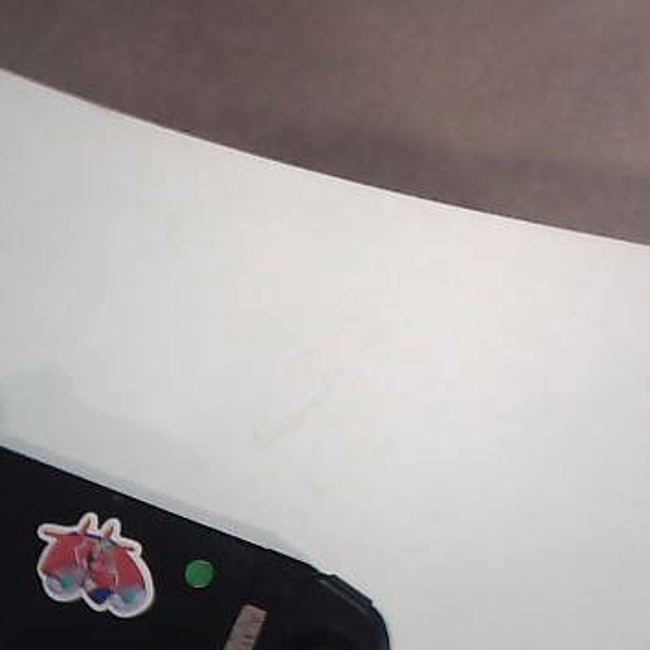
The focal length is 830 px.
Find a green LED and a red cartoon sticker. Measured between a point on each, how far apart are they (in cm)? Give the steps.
Green LED: pixel (199, 571), depth ≈ 29.8 cm
Red cartoon sticker: pixel (92, 562), depth ≈ 30.2 cm
Offset in the image plane ≈ 3.9 cm
Depth offset = 30.2 - 29.8 = 0.4 cm
Distance = √(offset in the image plane² + depth offset²) = √(3.9² + 0.4²) = 3.9 cm
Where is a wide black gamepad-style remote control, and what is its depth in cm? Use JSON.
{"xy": [67, 593], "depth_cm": 29.8}
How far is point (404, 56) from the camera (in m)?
1.331
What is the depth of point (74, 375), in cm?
36.5
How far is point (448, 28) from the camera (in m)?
1.342
